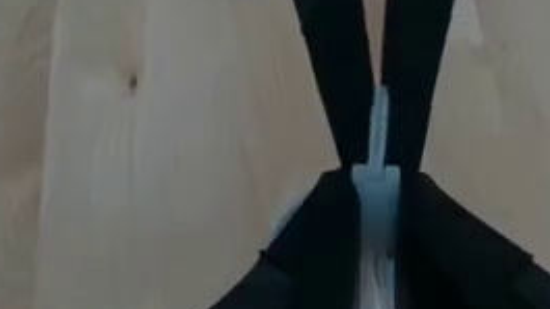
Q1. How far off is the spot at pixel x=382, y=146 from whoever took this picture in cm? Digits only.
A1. 11.2

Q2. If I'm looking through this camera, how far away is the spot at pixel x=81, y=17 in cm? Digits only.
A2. 32.5

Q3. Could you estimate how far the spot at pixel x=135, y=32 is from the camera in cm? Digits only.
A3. 32.4

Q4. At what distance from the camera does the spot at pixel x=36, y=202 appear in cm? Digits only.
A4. 28.8

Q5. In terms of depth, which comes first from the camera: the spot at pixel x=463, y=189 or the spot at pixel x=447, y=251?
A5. spot at pixel x=447, y=251

